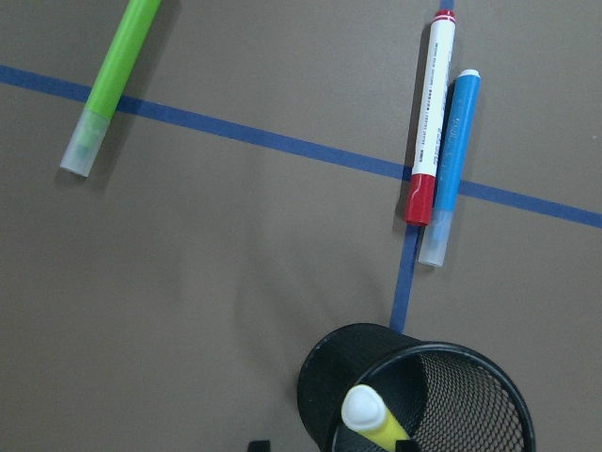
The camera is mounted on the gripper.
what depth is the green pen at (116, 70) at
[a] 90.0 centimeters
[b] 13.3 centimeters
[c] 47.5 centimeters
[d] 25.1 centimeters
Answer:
[d]
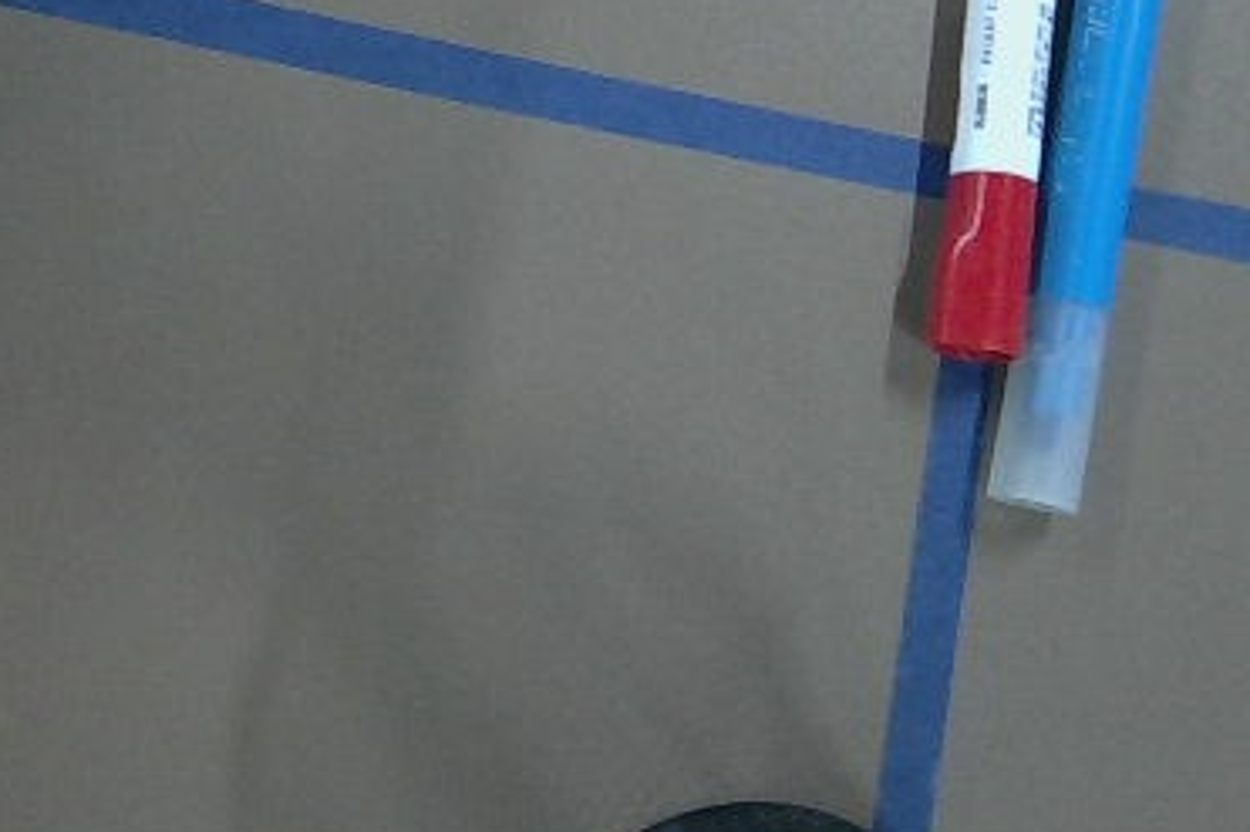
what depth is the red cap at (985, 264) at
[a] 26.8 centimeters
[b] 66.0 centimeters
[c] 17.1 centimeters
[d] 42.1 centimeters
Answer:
[a]
